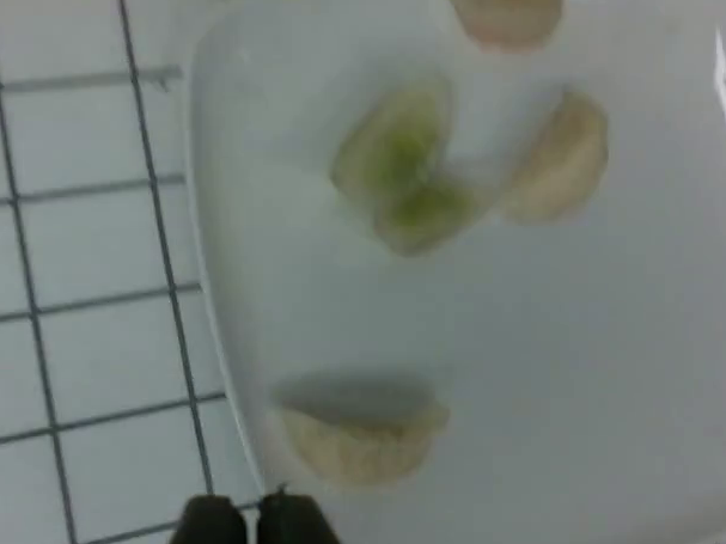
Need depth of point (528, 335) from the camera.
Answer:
40.9 centimetres
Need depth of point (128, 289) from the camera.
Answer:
35.7 centimetres
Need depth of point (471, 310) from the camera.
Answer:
40.1 centimetres
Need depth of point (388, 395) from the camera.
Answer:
38.2 centimetres
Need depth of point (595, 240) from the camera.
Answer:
42.8 centimetres
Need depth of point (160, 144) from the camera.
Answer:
37.1 centimetres
